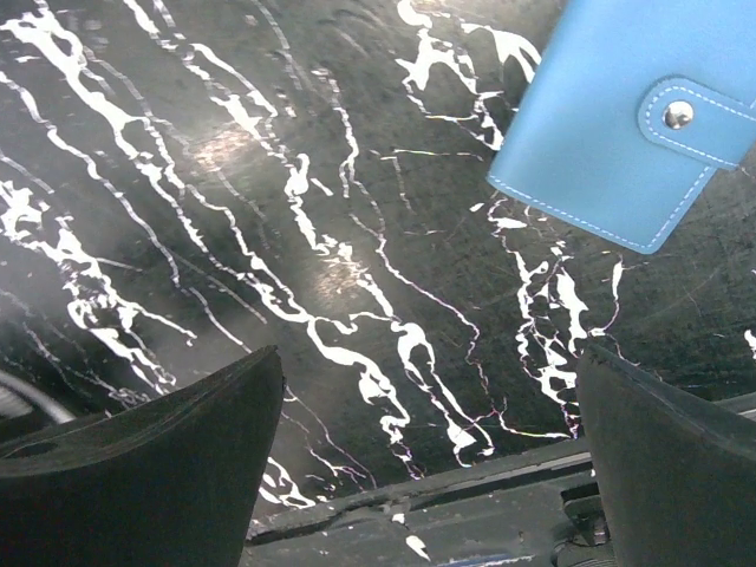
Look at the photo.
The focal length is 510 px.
Along the tool axis, the card holder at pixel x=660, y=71 sits beyond the tool tip by 82 millimetres.
Measured sideways from the fingers, the position of the card holder is 78 millimetres to the right.
